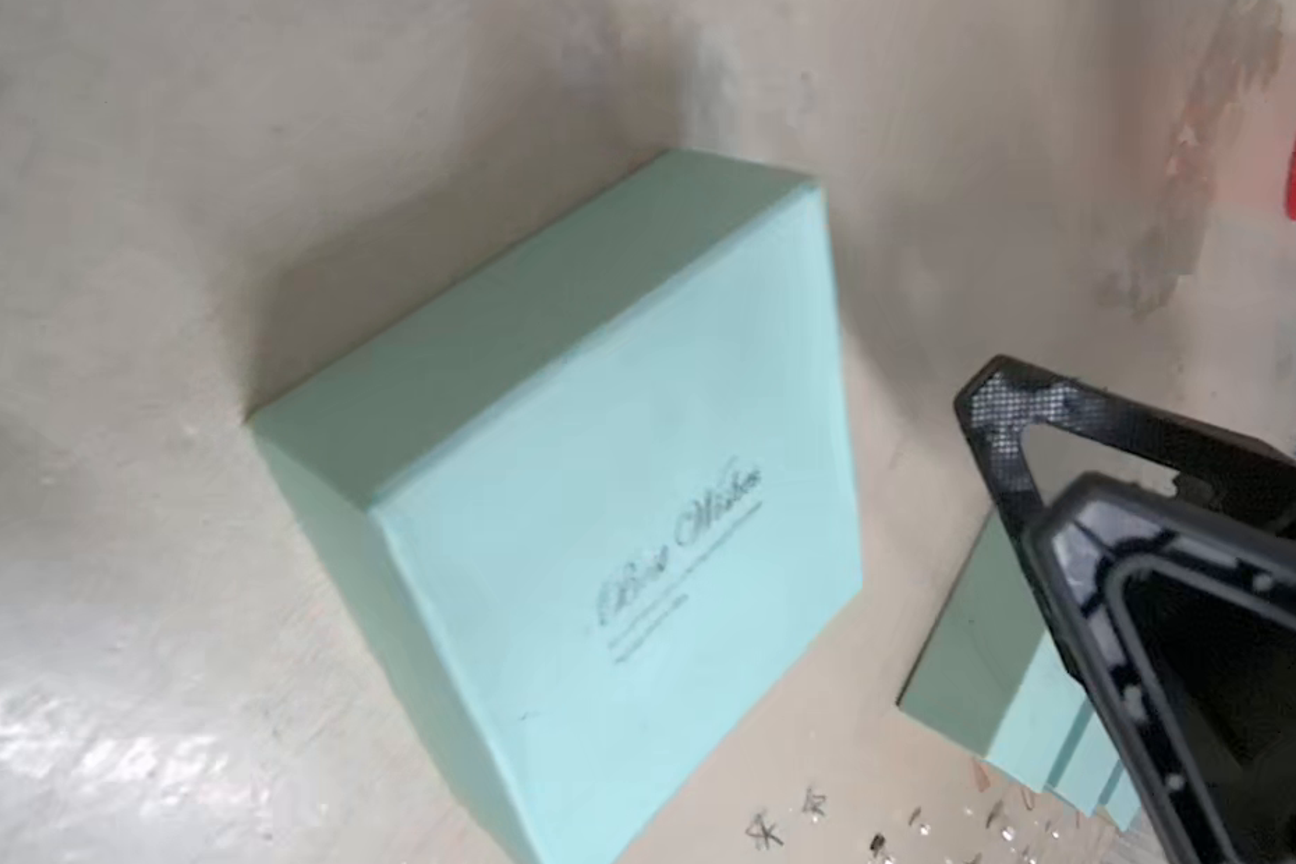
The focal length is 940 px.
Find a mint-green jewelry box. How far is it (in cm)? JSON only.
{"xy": [567, 464], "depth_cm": 12.8}
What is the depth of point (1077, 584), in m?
0.160
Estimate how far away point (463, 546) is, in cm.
11.9
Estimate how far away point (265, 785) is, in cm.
14.6
